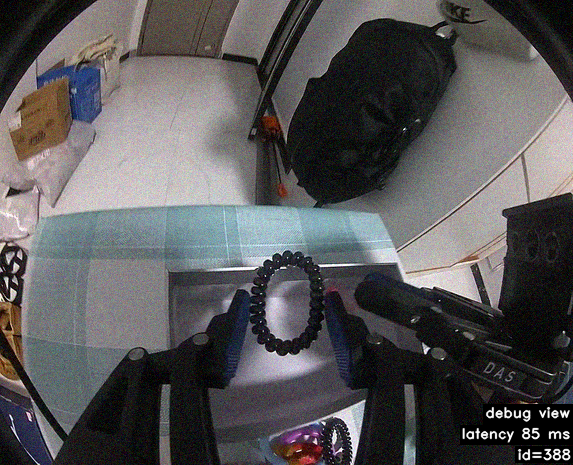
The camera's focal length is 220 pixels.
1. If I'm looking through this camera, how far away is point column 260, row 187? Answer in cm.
~82.4 cm
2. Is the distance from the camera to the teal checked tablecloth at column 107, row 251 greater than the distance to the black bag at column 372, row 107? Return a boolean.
false
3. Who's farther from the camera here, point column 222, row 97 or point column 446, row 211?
point column 222, row 97
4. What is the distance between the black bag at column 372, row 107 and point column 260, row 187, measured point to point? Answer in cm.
~58.7 cm
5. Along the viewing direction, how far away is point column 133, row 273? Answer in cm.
~15.1 cm
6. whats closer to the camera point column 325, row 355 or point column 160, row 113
point column 325, row 355
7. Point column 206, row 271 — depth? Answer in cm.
~11.9 cm
